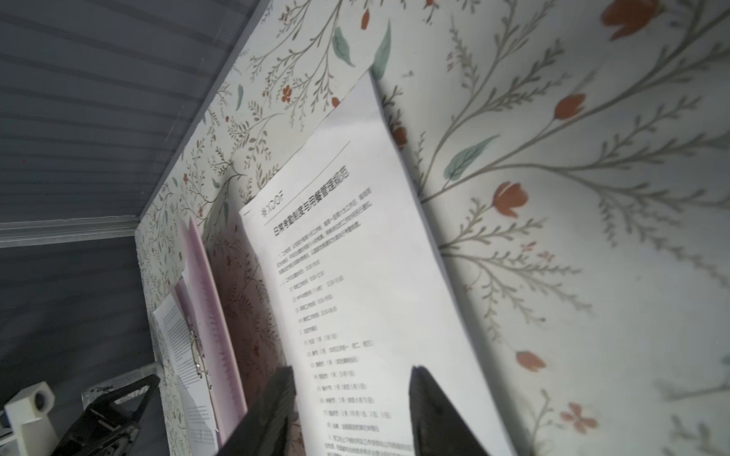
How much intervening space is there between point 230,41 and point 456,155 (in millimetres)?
330

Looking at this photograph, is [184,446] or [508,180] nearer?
[508,180]

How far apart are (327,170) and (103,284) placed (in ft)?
2.88

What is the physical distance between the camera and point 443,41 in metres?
0.15

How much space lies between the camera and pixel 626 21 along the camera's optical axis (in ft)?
0.34

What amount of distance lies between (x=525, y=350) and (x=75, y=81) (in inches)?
20.29

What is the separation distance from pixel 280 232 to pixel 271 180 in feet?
0.16

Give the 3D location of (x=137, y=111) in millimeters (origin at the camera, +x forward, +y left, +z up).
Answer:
(391, 341, 163)

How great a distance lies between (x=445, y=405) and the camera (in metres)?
0.07

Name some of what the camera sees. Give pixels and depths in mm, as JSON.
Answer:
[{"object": "folder", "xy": [213, 292], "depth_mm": 268}]

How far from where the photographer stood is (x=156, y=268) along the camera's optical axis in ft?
2.02

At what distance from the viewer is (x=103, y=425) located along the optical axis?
0.36 meters

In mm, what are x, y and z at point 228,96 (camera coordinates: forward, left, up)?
(313, 161, 145)

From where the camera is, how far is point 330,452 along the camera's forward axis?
0.815 ft

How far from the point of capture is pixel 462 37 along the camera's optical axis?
0.14 m

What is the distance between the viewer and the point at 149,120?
0.42 meters

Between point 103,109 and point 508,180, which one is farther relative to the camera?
point 103,109
